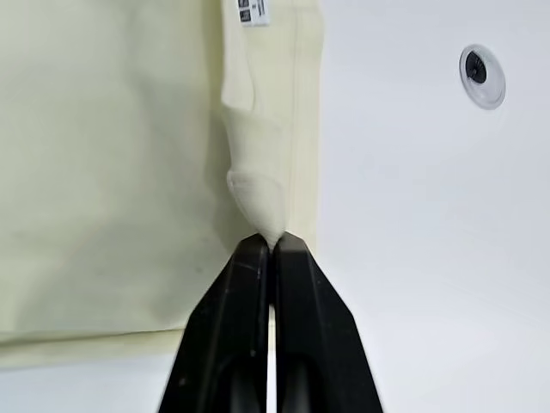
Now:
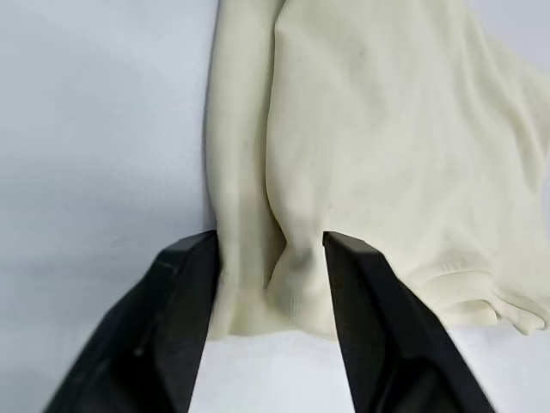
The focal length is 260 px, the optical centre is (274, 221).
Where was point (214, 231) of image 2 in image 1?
on the gripper
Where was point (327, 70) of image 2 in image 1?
out of view
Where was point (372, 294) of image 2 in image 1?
on the gripper
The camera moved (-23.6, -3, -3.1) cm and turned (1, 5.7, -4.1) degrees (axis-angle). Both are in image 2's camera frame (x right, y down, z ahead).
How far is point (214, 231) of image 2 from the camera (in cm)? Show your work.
In image 1: it moves with the camera, so can't triangulate
Depth by eye: about 9.2 cm
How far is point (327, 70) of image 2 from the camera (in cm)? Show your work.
In image 1: out of view, so can't triangulate
Depth by eye: about 10.7 cm
